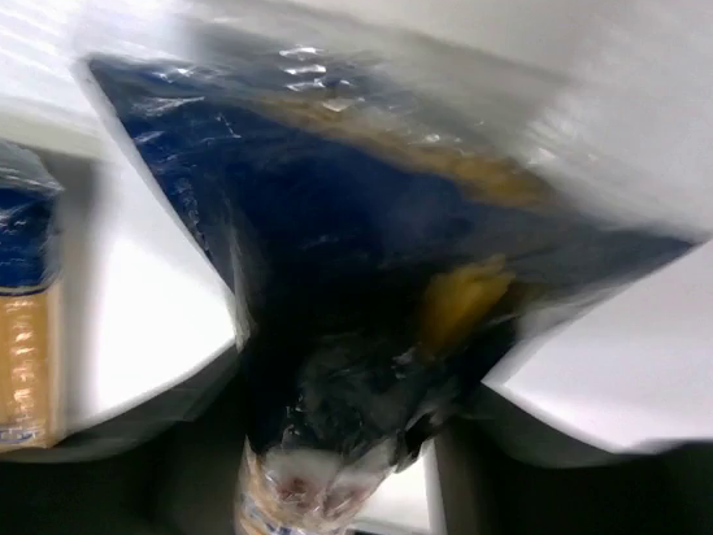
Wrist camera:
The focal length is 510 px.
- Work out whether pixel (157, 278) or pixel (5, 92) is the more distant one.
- pixel (157, 278)
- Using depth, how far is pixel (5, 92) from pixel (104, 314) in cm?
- approx. 7.8 cm
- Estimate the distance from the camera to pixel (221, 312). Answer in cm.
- approx. 15.1 cm
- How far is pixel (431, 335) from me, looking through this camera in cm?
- approx. 8.9 cm
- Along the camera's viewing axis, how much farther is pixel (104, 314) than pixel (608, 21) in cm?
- approx. 8.0 cm
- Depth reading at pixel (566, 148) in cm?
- approx. 9.6 cm
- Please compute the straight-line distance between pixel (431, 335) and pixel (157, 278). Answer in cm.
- approx. 8.6 cm
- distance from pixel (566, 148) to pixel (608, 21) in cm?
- approx. 2.4 cm
